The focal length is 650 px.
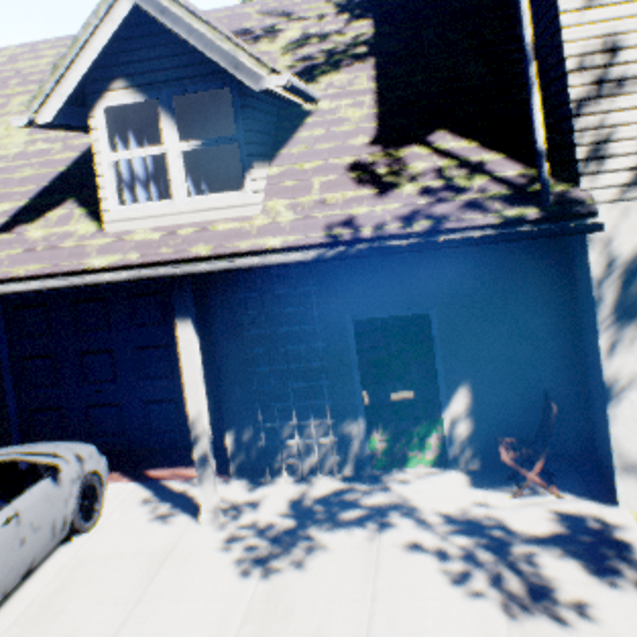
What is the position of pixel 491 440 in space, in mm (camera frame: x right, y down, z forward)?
(2344, 1563, 9366)

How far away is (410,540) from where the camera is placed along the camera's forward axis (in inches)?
314

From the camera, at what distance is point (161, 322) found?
11177 millimetres

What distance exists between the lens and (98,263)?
8.12m

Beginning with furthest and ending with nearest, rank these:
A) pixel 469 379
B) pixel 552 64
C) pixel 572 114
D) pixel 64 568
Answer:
pixel 469 379 > pixel 64 568 > pixel 552 64 > pixel 572 114

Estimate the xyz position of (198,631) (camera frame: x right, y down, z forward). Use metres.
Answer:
(-1.17, 2.92, 6.96)

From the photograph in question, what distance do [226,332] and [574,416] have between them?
193 inches

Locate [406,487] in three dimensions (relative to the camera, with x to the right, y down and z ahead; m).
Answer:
(1.14, 2.12, 9.18)

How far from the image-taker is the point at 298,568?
774 cm

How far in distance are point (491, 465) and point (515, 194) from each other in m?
3.93

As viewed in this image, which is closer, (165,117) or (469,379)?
(165,117)

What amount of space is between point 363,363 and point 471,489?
2094 mm

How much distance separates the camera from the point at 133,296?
11150 millimetres

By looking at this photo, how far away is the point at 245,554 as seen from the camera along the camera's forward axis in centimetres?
815

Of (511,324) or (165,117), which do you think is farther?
(511,324)

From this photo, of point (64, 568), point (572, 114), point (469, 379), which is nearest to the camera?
point (572, 114)

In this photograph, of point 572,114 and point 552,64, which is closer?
point 572,114

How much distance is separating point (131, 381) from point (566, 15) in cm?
879

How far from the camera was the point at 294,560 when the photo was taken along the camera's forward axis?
7.90 m

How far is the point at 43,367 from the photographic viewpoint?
1172cm

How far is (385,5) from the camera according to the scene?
35.9ft

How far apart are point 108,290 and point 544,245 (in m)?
7.08

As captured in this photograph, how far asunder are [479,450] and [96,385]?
6.45 metres
